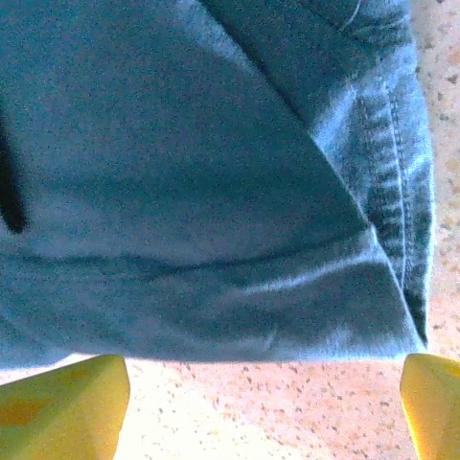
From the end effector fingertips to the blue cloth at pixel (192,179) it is 6 centimeters.
